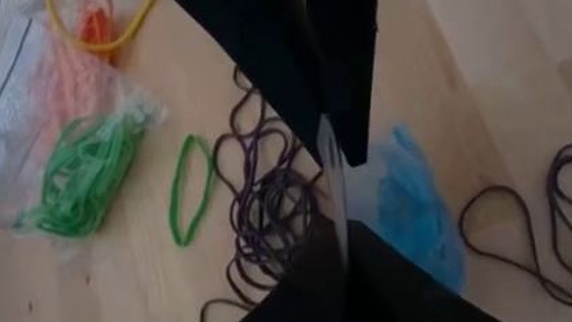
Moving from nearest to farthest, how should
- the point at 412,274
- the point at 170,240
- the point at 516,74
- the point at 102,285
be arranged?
the point at 412,274, the point at 516,74, the point at 170,240, the point at 102,285

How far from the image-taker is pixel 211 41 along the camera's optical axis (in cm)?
32.9

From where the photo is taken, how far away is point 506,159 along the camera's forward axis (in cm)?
22.7

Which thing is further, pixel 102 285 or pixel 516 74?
pixel 102 285

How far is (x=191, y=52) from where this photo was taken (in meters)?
0.336

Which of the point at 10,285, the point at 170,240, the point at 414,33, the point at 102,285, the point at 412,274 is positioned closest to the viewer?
the point at 412,274

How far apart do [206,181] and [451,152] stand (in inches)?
6.49

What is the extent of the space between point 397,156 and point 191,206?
0.149 m

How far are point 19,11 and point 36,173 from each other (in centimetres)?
14.7

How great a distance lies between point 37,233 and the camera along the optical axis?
0.338 m

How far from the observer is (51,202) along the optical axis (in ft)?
1.092

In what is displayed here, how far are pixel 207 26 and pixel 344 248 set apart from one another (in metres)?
0.049

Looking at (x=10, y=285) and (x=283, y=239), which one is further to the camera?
(x=10, y=285)

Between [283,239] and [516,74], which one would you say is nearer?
[516,74]

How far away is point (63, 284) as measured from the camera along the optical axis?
366mm

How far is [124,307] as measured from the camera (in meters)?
0.333

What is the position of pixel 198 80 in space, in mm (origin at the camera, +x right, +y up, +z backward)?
(-64, 59, -330)

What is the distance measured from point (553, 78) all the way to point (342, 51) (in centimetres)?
19.4

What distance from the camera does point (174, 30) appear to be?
1.140ft

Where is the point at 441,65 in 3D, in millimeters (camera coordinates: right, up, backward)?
(89, 55, -250)

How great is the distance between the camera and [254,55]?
0.261 ft

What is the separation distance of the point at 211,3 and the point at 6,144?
0.353 meters

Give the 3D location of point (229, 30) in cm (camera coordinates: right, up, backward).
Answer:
(-0.9, 2.2, -7.6)
